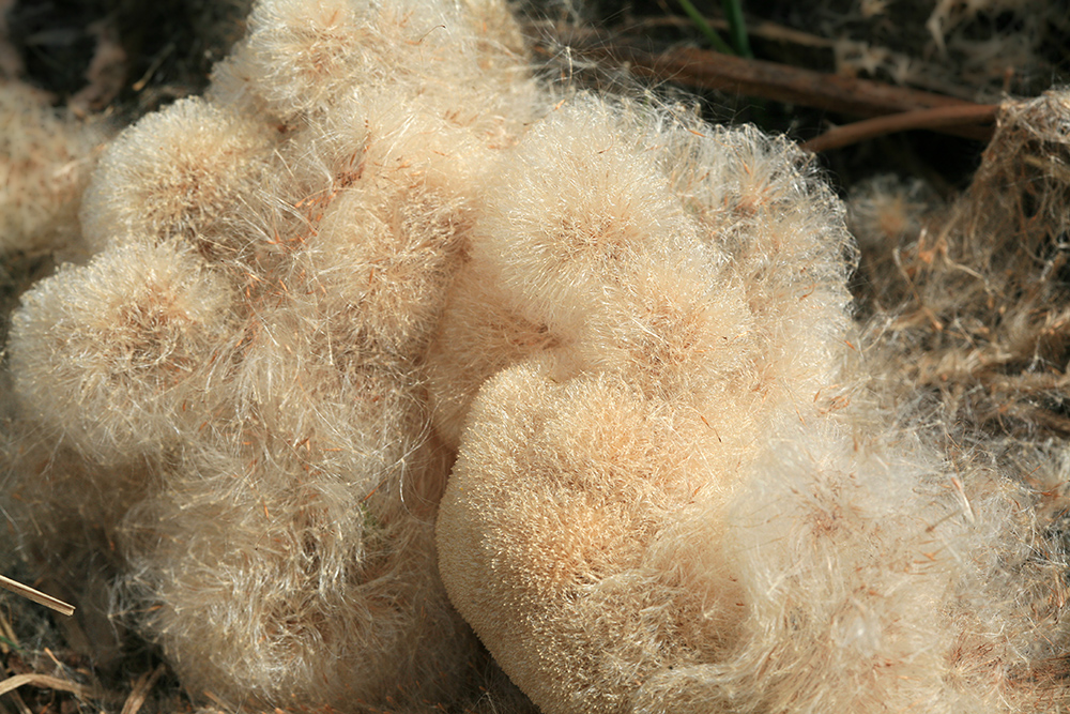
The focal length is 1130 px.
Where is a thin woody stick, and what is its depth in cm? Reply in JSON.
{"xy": [760, 77], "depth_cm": 33.5}
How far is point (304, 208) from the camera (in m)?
0.265
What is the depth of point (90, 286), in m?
0.262
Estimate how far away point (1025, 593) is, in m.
0.252
